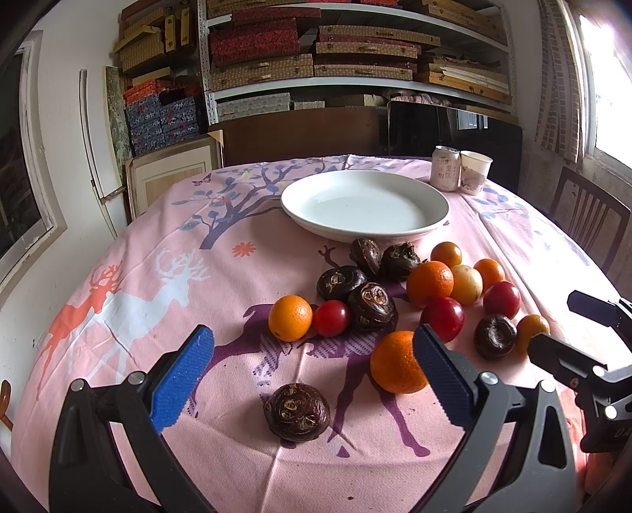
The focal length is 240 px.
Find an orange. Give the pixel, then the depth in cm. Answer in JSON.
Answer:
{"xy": [395, 363], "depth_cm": 13.3}

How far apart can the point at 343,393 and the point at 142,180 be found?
149.2 cm

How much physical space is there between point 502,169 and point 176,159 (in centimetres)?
190.2

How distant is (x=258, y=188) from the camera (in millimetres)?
483

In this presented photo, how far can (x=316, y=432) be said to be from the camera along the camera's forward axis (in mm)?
118

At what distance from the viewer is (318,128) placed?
1109 mm

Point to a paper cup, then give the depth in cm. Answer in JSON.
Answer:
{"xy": [474, 172], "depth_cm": 39.2}

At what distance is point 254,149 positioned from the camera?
1.155m

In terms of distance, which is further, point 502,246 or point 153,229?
point 153,229

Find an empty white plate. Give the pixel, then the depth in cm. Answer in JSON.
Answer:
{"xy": [363, 205], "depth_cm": 38.1}

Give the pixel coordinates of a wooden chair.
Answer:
(588, 221)

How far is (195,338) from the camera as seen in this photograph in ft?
0.306

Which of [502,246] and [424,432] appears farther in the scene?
[502,246]

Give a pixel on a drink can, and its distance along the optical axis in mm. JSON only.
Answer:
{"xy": [446, 168], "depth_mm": 417}

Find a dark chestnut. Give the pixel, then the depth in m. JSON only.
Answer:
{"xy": [297, 411], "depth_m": 0.125}

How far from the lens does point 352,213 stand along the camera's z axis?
0.360 meters

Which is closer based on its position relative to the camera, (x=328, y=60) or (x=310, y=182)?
(x=310, y=182)

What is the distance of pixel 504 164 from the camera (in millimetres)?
1056

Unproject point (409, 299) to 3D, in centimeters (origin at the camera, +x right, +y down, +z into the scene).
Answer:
(9.0, 3.7, 21.0)

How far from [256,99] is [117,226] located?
1083 millimetres

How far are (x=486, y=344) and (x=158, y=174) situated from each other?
1.488 metres

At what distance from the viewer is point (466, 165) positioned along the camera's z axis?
1.313 ft

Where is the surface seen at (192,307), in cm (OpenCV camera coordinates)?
(-12.6, 5.0, 23.0)
